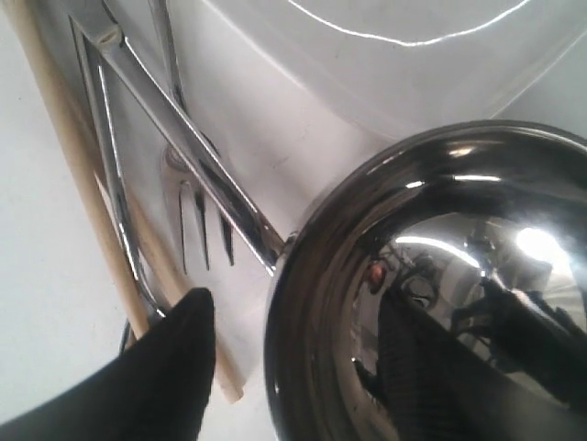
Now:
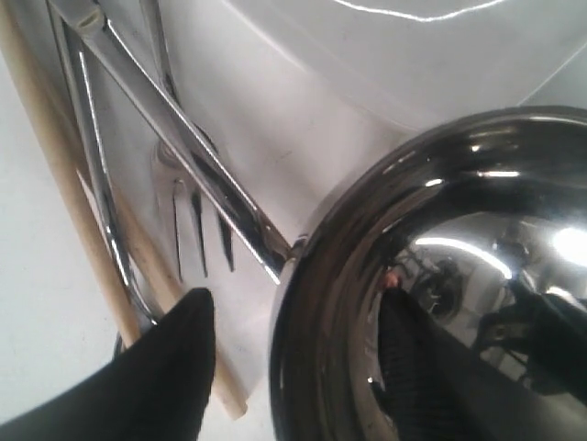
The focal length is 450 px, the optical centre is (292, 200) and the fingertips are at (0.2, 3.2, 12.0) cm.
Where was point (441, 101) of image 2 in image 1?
[422, 115]
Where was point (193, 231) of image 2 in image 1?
[197, 228]
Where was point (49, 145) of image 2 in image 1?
[70, 148]
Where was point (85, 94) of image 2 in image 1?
[103, 103]
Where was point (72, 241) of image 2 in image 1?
[88, 236]
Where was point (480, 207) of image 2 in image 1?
[452, 208]
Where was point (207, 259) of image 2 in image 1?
[209, 254]
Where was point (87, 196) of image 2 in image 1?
[102, 194]
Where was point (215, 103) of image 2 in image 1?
[219, 113]
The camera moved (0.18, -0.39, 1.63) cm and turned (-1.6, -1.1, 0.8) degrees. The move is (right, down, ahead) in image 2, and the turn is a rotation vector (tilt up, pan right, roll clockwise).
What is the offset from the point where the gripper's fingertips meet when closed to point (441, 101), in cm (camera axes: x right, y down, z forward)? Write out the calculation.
In image 1: (422, 115)
Lens distortion: small, but the parallax is too slight for a reliable depth
Depth by eye: about 15.9 cm
Right of the camera = (x - centre x) * depth / focal length = (441 - 292) * 15.9 / 450 = 5.3 cm
Down from the camera = (y - centre y) * depth / focal length = (101 - 200) * 15.9 / 450 = -3.5 cm
Offset = (right, down, depth) - fingertips = (5.3, -3.5, 15.9) - (0.2, 3.2, 12.0) = (5.1, -6.7, 3.9) cm
Between the fingers? no
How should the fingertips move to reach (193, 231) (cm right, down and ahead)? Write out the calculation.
In image 1: (197, 228)
Lens distortion: small
Corrected for the turn = (197, 228) rotated by (1.6, 1.1, -0.8) degrees = (206, 217)
Disparity in y = 217 - 231 = -14 px
Pixels from centre = 217 - 200 = 17 px
Depth = (focal length * move down - pixels from centre * move ahead) / disparity = (450 * (-0.39) - 17 * 1.63) / (-14) = (-175.5 - 27.71) / (-14) = -203.21 / (-14) = 14.5 cm
Right of the camera = (x - centre x) * depth / focal length = (193 - 292) * 14.5 / 450 = -3.2 cm
Down from the camera = (y - centre y) * depth / focal length = (231 - 200) * 14.5 / 450 = 1.0 cm
Offset = (right, down, depth) - fingertips = (-3.2, 1.0, 14.5) - (0.2, 3.2, 12.0) = (-3.4, -2.2, 2.5) cm
Between the fingers? no
